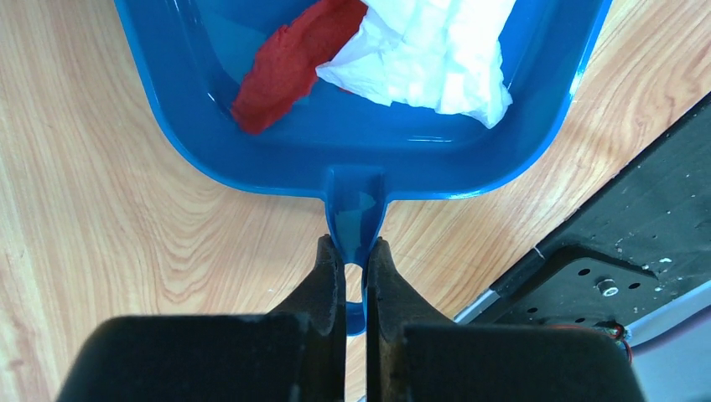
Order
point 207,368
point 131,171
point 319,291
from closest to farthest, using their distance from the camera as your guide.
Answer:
point 207,368, point 319,291, point 131,171

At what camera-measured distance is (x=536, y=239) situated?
0.19 meters

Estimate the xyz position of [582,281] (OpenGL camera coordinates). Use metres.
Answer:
(0.125, -0.044, -0.205)

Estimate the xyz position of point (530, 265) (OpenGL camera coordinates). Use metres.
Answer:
(0.093, -0.034, -0.200)

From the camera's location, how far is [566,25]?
9.9cm

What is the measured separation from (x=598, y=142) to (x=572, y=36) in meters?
0.07

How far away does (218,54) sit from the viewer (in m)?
0.11

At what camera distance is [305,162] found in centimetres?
12.3

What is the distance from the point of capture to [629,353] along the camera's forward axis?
23.8 cm

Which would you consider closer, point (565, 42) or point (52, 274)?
point (565, 42)

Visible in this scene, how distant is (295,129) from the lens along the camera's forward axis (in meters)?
0.13

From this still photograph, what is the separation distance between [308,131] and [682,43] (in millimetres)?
129

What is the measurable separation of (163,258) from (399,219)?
0.386ft

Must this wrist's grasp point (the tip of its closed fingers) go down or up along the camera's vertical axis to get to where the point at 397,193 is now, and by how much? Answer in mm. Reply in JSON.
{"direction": "up", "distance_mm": 21}

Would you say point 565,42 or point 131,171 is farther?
point 131,171

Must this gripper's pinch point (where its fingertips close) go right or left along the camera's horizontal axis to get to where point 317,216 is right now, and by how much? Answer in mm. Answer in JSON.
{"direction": "left", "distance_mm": 19}

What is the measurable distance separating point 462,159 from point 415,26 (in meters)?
0.05

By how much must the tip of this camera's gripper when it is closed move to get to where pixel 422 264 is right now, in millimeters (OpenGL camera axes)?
(34, -15, -45)

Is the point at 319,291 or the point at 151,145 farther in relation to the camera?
the point at 151,145

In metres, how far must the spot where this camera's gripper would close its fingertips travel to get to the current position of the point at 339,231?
0.03

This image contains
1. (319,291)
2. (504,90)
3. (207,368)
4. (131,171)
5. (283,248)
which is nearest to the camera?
(207,368)

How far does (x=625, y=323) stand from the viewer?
0.806 feet

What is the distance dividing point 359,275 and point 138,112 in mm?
95

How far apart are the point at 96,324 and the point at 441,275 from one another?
0.21 metres

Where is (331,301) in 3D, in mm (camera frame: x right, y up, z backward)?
(-7, -22, -84)

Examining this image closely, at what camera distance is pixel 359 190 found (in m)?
0.12

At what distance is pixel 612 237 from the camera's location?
186mm
